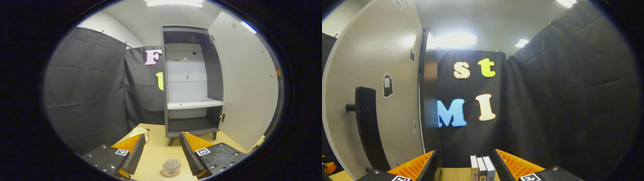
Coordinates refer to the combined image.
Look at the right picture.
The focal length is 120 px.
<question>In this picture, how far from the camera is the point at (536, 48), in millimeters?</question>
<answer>about 884 mm</answer>
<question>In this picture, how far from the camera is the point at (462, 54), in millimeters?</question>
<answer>about 1319 mm</answer>
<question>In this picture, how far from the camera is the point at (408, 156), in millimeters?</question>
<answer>about 217 mm</answer>
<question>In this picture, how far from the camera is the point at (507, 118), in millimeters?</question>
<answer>about 1069 mm</answer>
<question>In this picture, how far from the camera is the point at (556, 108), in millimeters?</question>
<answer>about 663 mm</answer>
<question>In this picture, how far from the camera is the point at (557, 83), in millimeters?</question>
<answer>about 674 mm</answer>
